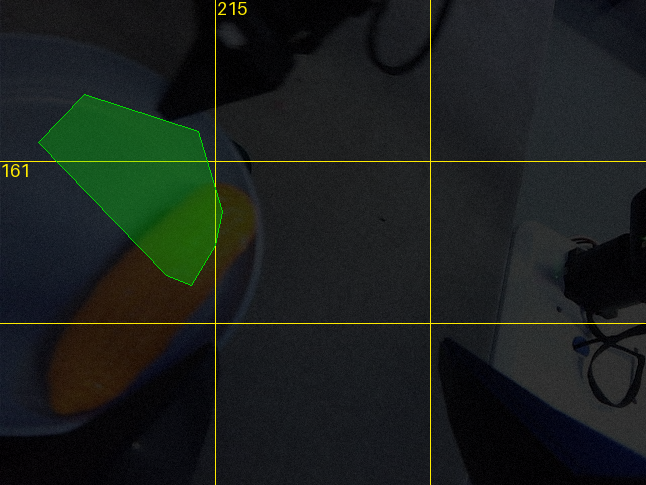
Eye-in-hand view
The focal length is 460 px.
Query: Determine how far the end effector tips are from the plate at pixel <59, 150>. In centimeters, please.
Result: Roughly 23.4 centimetres.
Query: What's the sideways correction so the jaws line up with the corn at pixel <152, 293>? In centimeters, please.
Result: Around 9.3 centimetres left.
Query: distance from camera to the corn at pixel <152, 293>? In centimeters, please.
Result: Around 23.5 centimetres.
